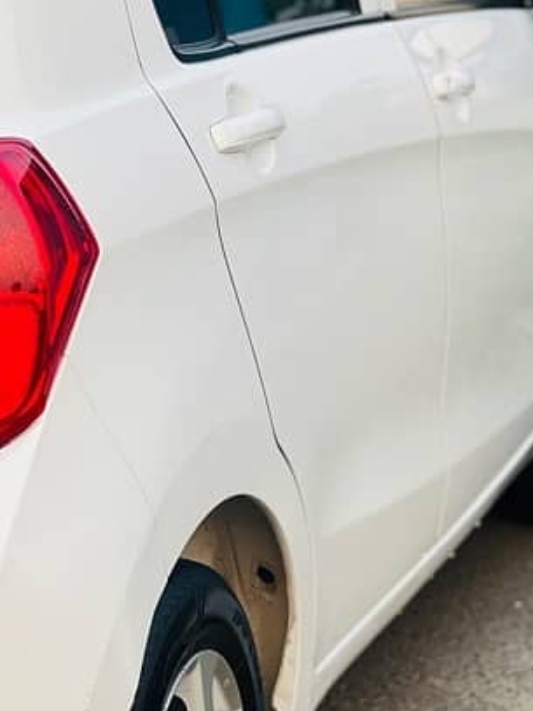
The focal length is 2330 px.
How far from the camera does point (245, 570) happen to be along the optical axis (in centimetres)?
336

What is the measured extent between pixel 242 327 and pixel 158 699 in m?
0.54

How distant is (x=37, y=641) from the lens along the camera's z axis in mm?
2593

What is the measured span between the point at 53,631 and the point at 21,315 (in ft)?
1.17

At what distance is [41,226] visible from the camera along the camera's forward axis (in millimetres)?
2646

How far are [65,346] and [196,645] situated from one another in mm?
531

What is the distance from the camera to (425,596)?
520 centimetres

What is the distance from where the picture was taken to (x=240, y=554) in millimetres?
3352

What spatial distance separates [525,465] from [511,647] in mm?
387

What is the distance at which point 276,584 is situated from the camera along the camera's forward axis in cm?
338

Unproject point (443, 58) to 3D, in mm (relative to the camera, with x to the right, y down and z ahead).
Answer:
(313, -527, 4134)

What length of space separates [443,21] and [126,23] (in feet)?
4.43

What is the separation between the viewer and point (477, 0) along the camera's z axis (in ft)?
14.8

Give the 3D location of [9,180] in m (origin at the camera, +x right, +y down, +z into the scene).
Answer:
(-0.29, -0.20, 2.63)

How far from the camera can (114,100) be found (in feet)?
9.52

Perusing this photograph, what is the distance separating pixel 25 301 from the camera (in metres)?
2.62

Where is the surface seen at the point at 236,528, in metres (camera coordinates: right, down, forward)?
(-0.04, 0.25, 3.31)
